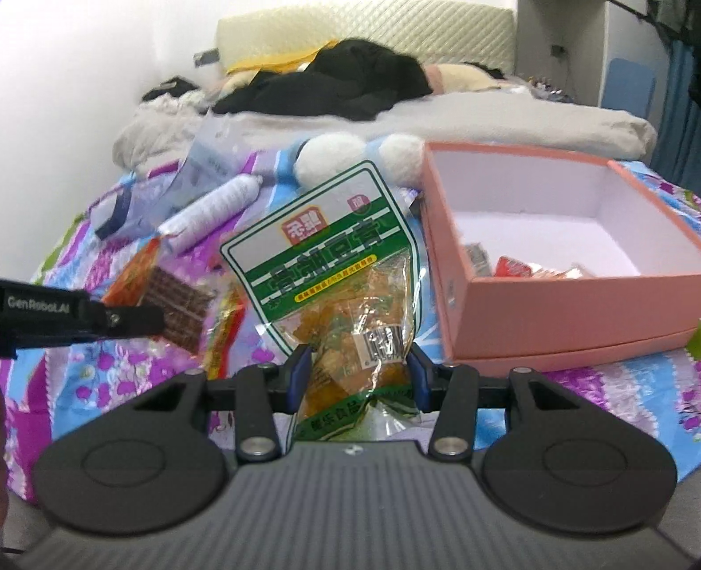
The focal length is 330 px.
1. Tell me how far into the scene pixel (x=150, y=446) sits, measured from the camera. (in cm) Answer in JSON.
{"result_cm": 5.0}
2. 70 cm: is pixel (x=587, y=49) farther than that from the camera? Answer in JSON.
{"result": true}
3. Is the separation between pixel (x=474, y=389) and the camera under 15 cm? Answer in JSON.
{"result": true}
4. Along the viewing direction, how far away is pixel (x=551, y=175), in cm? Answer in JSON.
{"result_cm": 43.7}
